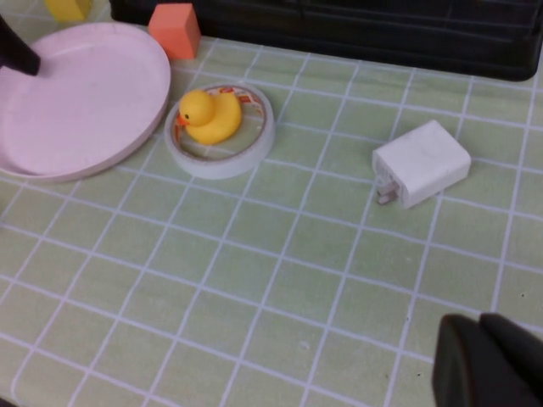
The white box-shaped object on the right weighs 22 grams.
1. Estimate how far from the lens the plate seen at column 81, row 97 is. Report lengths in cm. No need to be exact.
48
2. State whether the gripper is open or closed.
The gripper looks open, with its dark fingers far apart at the left and lower-right edges.
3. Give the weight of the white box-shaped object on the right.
It weighs 22 grams.
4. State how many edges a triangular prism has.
A triangular prism has nine edges.
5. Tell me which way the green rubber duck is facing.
The duck is yellow rather than green, and it faces the left side of the photo.
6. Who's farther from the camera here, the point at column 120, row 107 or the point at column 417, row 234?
point at column 120, row 107
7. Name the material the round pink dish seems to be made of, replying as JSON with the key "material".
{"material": "plastic"}
